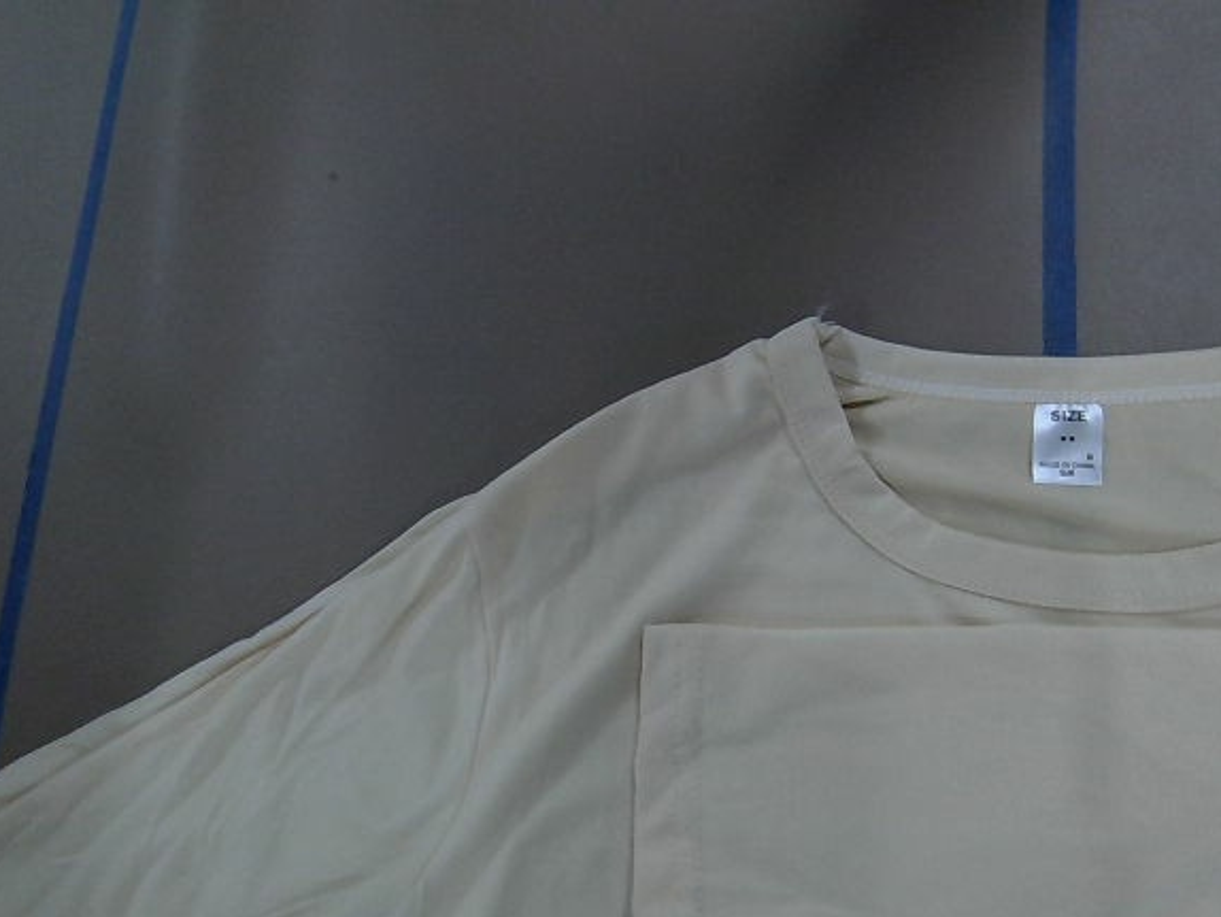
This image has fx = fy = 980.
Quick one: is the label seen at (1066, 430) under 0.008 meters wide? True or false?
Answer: false
